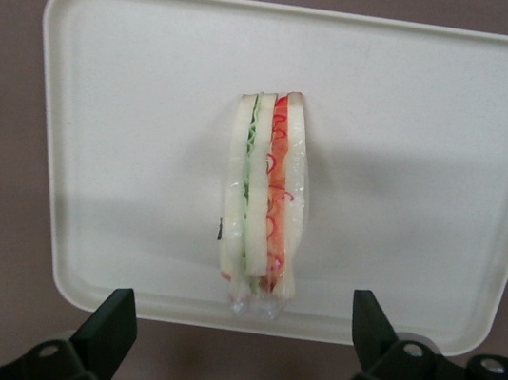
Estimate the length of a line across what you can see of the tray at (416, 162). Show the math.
Physical size ≈ 27.0 cm
Edge pixels: (270, 334), (313, 9)
Apparent size = √((313 − 270)² + (334 − 9)²) = 328 px
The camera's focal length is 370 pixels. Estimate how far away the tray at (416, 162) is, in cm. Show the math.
Distance = focal length × physical size ÷ apparent size = 370 × 27.0 ÷ 328 = 30.5 cm
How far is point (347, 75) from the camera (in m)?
0.269
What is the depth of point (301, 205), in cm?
21.6
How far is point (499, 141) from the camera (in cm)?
27.7
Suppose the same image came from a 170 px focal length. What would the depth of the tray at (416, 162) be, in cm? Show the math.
Distance = focal length × physical size ÷ apparent size = 170 × 27.0 ÷ 328 = 14.0 cm
